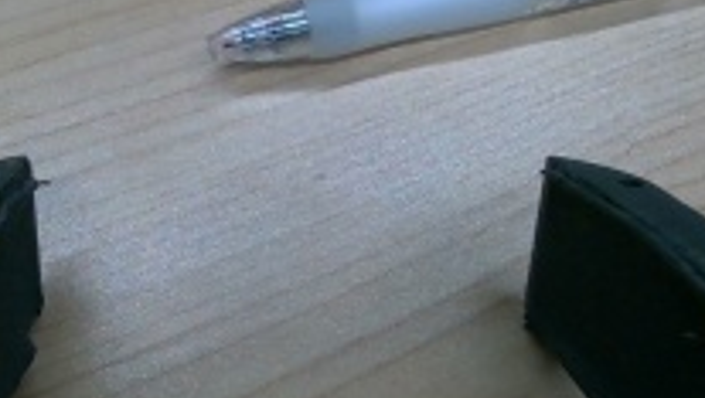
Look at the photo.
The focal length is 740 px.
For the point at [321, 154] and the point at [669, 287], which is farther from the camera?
point at [321, 154]
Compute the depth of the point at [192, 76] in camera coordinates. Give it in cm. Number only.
12.3
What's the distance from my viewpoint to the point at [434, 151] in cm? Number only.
12.4
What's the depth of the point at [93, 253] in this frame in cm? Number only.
10.7
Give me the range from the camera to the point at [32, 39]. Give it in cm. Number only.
12.2
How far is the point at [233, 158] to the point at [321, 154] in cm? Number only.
1.4
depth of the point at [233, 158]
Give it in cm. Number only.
11.8
